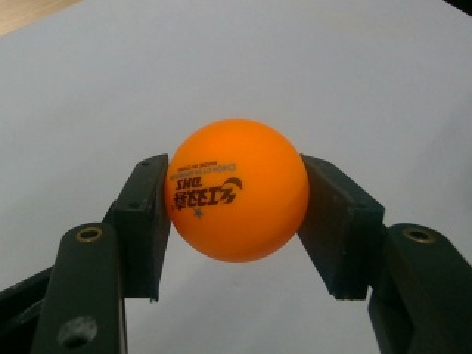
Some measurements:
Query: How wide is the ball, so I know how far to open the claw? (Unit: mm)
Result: 39 millimetres
